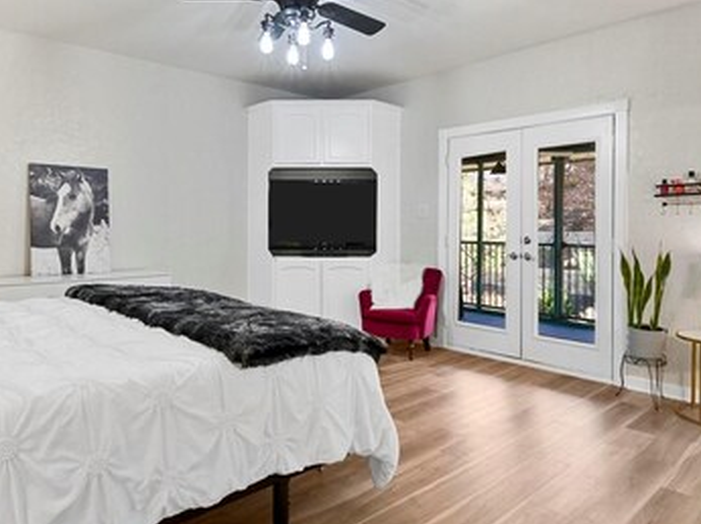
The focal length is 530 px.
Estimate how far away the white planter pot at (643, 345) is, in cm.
355.9
